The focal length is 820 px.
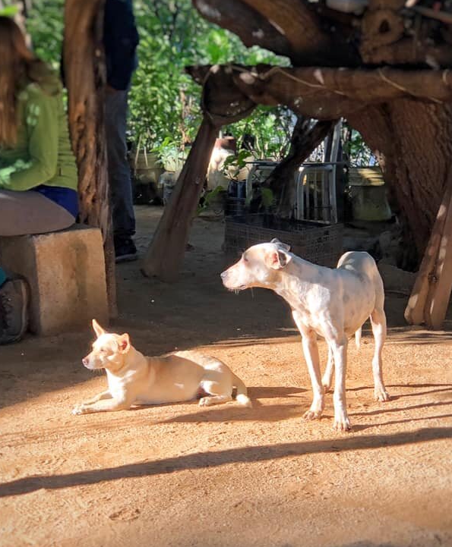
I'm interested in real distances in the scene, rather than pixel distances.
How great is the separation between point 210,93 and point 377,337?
3355mm

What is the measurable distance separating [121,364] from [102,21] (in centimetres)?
236

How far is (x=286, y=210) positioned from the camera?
7714 mm

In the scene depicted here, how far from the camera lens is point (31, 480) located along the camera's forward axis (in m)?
3.30

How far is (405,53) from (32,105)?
9.18ft

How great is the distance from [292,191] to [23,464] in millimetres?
4818

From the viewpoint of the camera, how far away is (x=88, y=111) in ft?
17.6

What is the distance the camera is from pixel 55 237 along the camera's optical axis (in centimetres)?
516

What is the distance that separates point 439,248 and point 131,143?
5.97m

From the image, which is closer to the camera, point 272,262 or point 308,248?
point 272,262

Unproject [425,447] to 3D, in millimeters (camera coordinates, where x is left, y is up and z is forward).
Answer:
(-854, -744, 3529)

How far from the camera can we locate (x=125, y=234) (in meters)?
7.46

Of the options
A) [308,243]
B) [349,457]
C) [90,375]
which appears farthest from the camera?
[308,243]

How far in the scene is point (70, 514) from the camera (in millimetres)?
3006

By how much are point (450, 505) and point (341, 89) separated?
3767mm

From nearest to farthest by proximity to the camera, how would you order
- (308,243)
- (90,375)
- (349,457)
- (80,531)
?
(80,531), (349,457), (90,375), (308,243)

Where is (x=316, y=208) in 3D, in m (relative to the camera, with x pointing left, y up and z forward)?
(-1.00, 0.72, 9.06)

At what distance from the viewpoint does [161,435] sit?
3.74 metres

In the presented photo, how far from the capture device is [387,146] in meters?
6.76

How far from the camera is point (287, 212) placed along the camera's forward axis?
7.73 m

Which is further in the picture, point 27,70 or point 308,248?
point 308,248

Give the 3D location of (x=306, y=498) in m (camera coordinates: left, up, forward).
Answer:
(-0.30, -0.84, 3.09)
